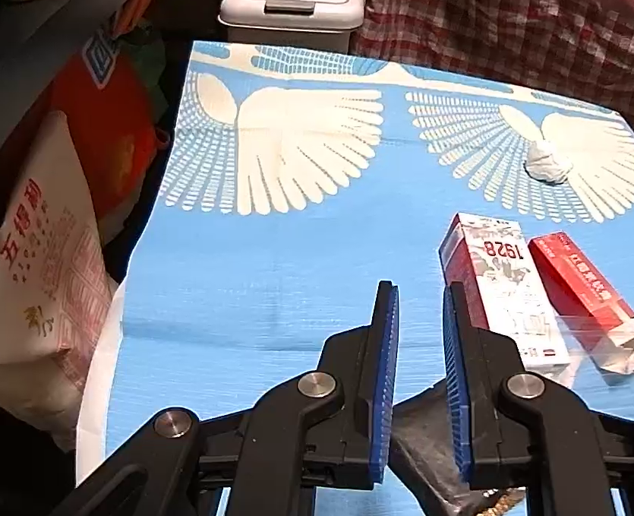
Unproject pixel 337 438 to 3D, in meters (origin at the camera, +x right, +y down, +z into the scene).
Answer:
(0.002, 0.031, 0.075)

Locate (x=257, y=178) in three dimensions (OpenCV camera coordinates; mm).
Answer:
(-47, -60, 359)

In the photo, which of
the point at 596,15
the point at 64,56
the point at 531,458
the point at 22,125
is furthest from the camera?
the point at 596,15

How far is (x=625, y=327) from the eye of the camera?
250 millimetres

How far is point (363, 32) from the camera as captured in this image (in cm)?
69.8

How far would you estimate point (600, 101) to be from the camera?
63.3 cm

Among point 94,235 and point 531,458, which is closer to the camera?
point 531,458

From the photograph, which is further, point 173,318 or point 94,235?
point 94,235

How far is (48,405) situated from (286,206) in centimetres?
27.6

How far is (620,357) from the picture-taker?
244 mm

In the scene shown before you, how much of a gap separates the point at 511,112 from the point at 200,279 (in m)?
0.34

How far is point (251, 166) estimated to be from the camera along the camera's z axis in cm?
36.5

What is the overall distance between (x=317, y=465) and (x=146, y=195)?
61.7 centimetres

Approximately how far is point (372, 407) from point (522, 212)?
327 mm

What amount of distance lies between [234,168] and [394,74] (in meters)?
0.18

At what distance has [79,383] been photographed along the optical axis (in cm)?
37.4

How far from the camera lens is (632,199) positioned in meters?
0.36

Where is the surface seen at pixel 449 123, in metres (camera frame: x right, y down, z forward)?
(0.122, -0.124, 0.408)

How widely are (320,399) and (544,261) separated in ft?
0.88

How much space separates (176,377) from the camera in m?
0.25

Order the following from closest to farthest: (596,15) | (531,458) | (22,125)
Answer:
(531,458), (22,125), (596,15)

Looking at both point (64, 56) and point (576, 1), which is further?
point (576, 1)

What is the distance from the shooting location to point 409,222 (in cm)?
34.1
